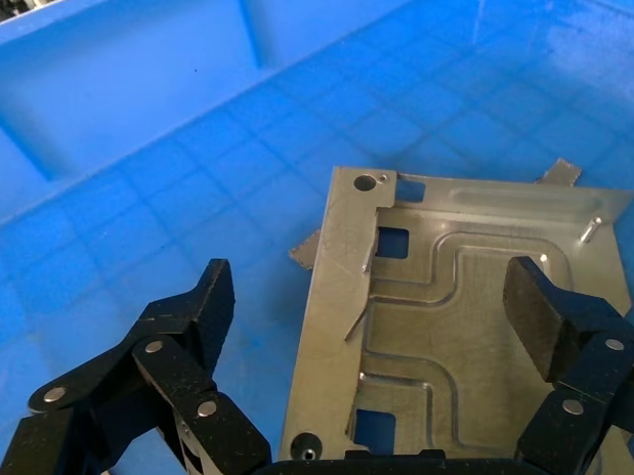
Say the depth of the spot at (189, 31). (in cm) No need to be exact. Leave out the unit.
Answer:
27
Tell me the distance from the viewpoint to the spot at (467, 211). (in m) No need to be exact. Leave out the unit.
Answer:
0.21
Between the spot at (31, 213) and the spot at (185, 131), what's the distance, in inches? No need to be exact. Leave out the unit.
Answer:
4
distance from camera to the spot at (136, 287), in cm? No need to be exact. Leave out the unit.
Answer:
23
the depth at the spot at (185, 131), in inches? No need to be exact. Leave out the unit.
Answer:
12
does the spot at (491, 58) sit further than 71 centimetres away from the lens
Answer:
No.
